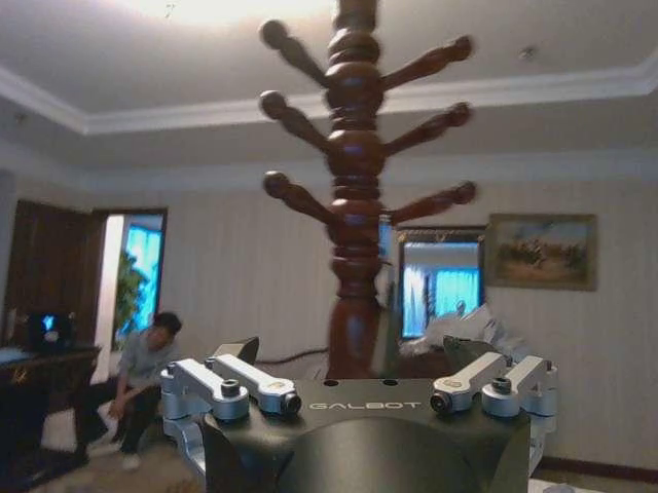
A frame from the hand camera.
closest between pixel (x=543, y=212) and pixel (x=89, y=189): Pixel (x=543, y=212)
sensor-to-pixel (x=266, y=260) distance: 3.86 m
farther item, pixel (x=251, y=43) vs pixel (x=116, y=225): Pixel (x=116, y=225)
